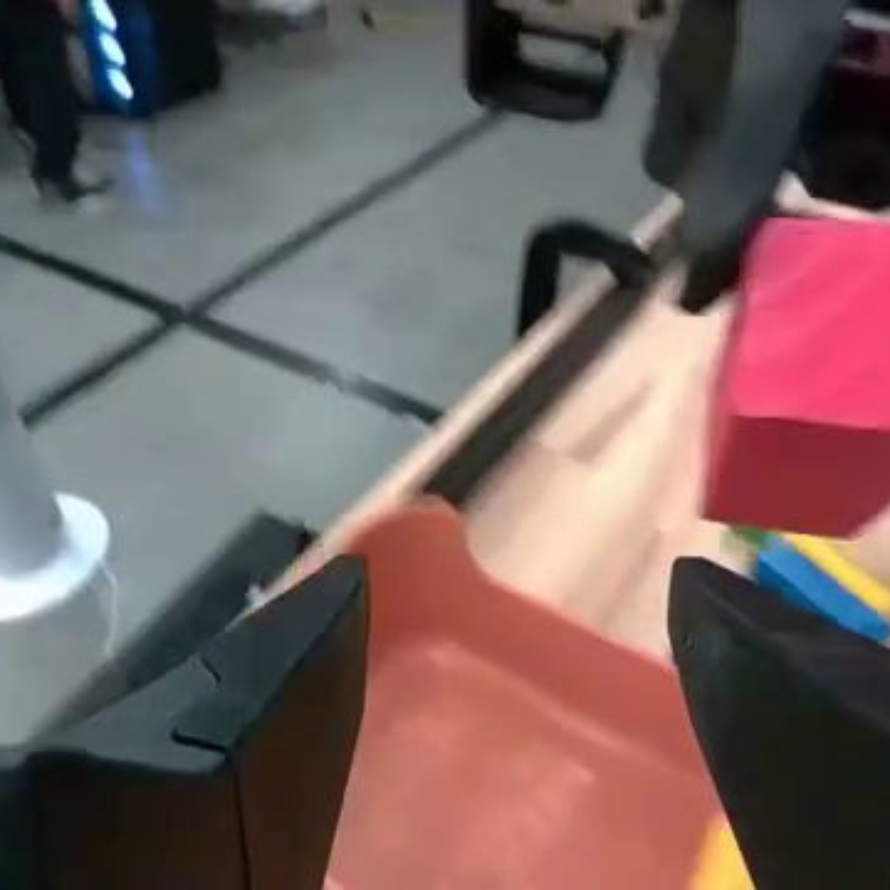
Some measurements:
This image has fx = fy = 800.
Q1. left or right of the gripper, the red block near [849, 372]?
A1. right

